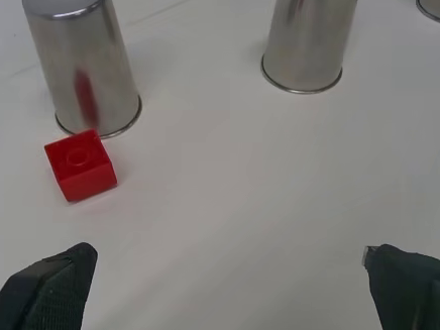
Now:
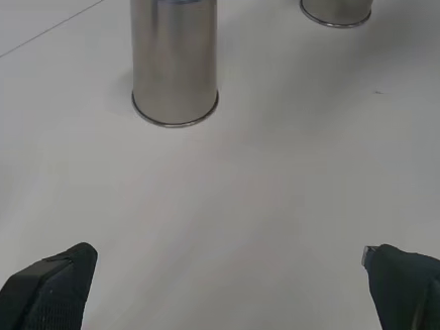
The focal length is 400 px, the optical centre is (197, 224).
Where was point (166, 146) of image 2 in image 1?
[286, 108]
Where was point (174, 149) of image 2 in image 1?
[294, 111]
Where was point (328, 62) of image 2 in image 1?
out of view
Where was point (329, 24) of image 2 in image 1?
out of view
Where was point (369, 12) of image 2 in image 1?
out of view
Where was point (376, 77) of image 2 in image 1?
out of view
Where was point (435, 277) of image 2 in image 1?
on the gripper
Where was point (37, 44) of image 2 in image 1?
[177, 12]
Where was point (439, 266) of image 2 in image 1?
on the gripper
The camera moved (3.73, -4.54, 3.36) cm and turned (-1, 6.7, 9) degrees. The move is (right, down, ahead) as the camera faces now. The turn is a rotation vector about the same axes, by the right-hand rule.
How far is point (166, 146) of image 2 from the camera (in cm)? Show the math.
Same point in image 1: (286, 108)
Lens distortion: small
With the camera's turn undone = (286, 108) rotated by (1, -6.7, -9) degrees = (219, 94)
Shift in x = 219 - 166 = 53 px
Pixels from centre = 219 - 197 = 22 px
Depth = (focal length * move right - pixels from centre * move ahead) / shift = (400 * 3.73 - 22 * 3.36) / 53 = (1492 - 73.92) / 53 = 1418.08 / 53 = 26.8 cm
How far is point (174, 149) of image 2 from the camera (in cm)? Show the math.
Same point in image 1: (294, 111)
Lens distortion: small
With the camera's turn undone = (294, 111) rotated by (1, -6.7, -9) degrees = (227, 96)
Shift in x = 227 - 174 = 53 px
Pixels from centre = 227 - 197 = 30 px
Depth = (focal length * move right - pixels from centre * move ahead) / shift = (400 * 3.73 - 30 * 3.36) / 53 = (1492 - 100.8) / 53 = 1391.2 / 53 = 26.2 cm
